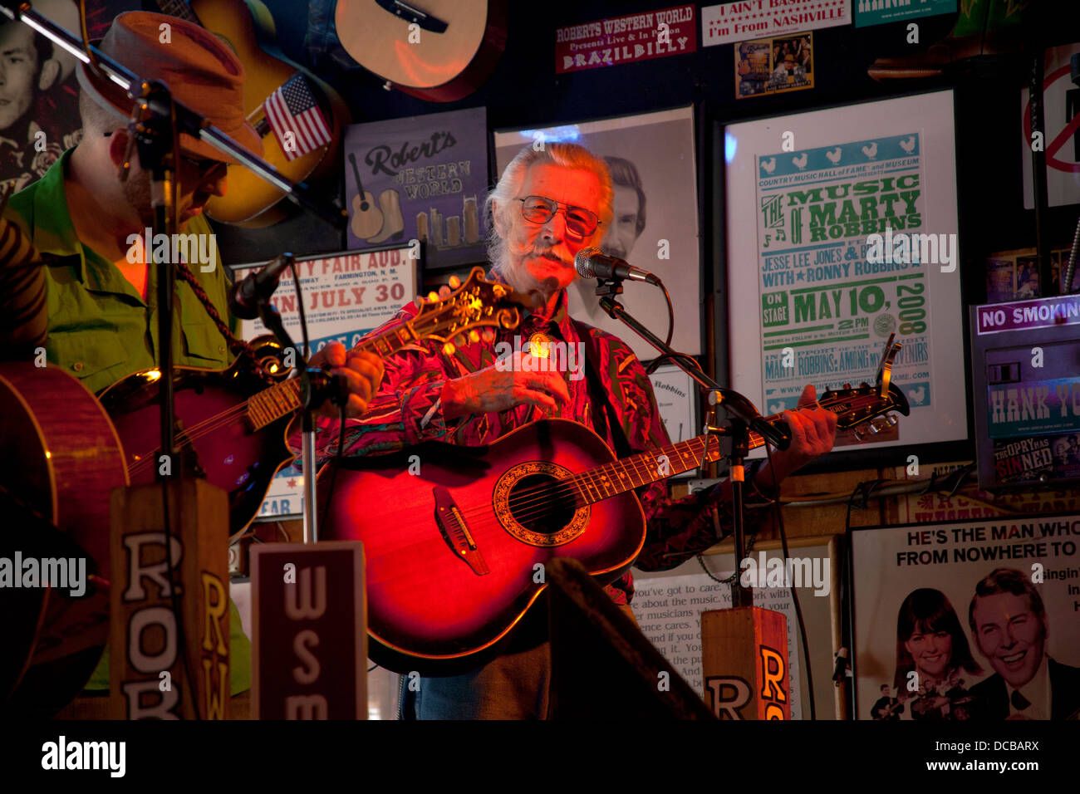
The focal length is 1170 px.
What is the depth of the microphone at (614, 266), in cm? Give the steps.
Edge pixels: (575, 267), (658, 278)
True size across the view: about 19.5 cm
Size in the image = sqrt((658 - 575)^2 + (278 - 267)^2) = 84 px
Depth = focal length * true size / size in the image = 1170 * 19.5 / 84 = 271.6 cm
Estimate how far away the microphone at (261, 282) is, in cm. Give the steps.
Edge pixels: (285, 253), (243, 319)
True size across the view: about 13.7 cm
Size in the image = sqrt((285 - 243)^2 + (319 - 253)^2) = 78 px
Depth = focal length * true size / size in the image = 1170 * 13.7 / 78 = 205.5 cm
